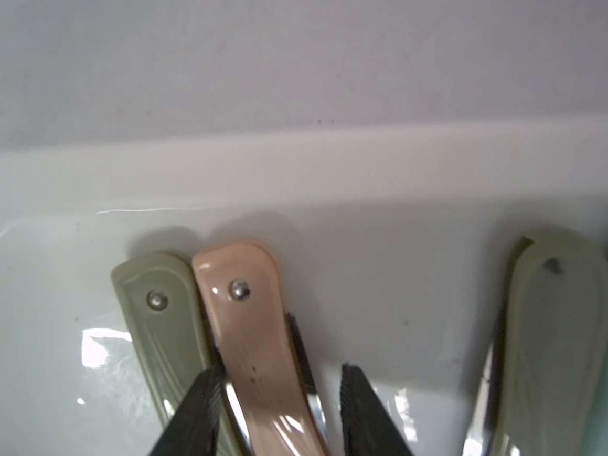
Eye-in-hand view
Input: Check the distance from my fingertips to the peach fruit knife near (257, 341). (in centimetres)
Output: 1.4 cm.
